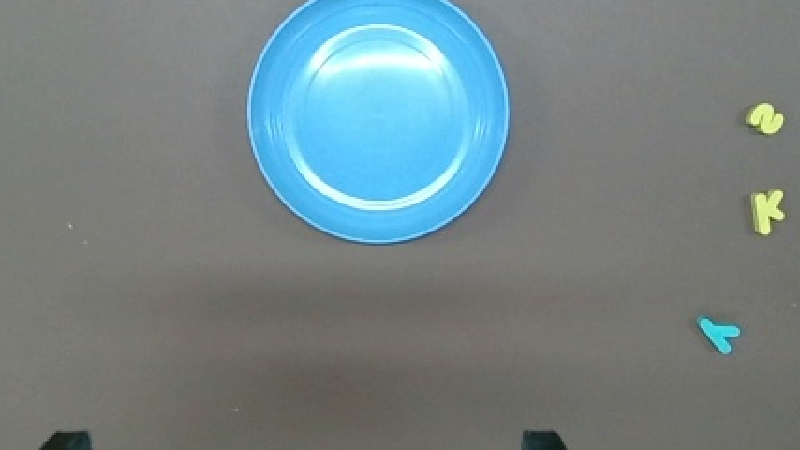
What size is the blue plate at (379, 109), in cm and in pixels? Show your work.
Real size: about 19.6 cm
Edge pixels: (286, 204), (469, 21)
Size in pixels = sqrt((469 - 286)^2 + (204 - 21)^2) = 259 px
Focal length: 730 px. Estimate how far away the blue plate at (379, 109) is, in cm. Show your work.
Depth = focal length * real size / size in pixels = 730 * 19.6 / 259 = 55.2 cm
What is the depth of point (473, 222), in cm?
57.8
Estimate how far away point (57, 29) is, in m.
0.58
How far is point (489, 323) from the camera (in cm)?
58.3
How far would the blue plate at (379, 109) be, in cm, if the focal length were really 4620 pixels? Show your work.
Depth = focal length * real size / size in pixels = 4620 * 19.6 / 259 = 349.6 cm
